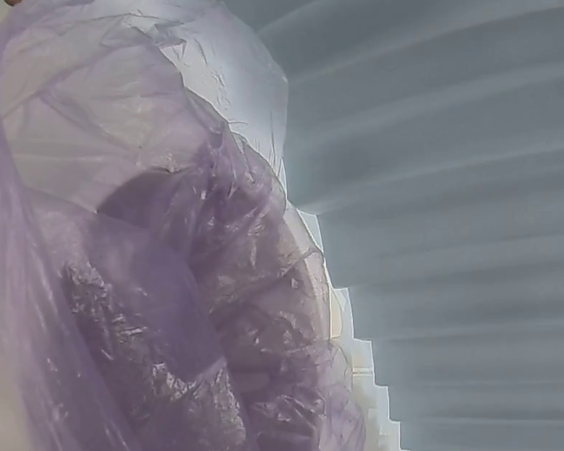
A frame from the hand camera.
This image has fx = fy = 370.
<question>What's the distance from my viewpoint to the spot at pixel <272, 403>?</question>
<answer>I'd say 23.4 centimetres.</answer>
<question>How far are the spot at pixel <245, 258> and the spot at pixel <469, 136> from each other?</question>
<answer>approx 53.8 centimetres</answer>
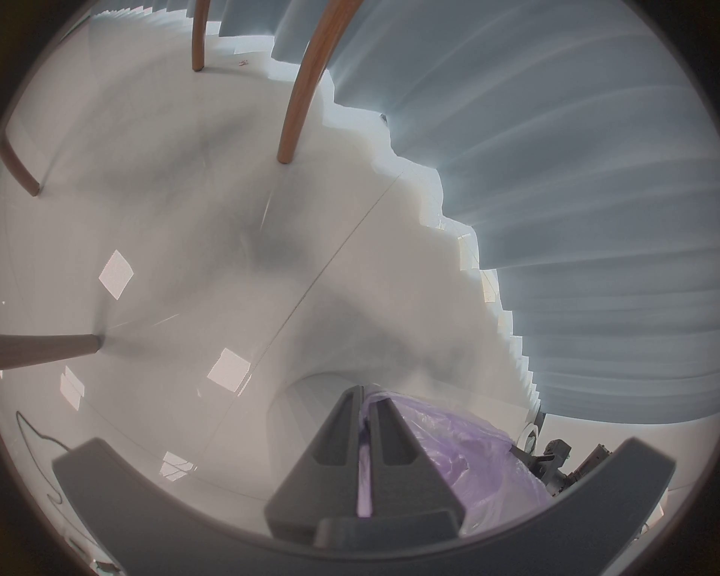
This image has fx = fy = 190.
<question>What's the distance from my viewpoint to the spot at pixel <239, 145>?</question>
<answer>I'd say 24.5 centimetres.</answer>
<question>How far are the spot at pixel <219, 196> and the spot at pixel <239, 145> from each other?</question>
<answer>approx 10.2 centimetres</answer>
